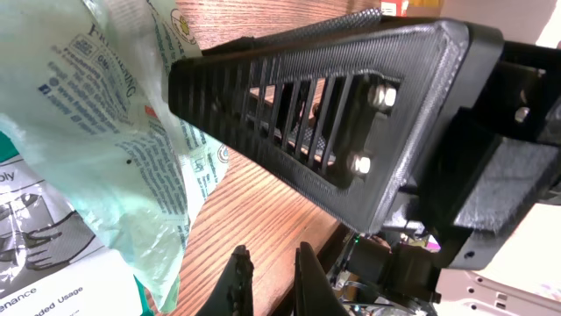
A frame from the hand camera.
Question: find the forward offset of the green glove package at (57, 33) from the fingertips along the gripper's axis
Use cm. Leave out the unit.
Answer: 3.0

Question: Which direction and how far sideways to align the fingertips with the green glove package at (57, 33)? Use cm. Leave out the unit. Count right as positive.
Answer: -7.3

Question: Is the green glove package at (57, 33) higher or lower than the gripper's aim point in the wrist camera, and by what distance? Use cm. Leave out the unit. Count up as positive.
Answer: 6.8

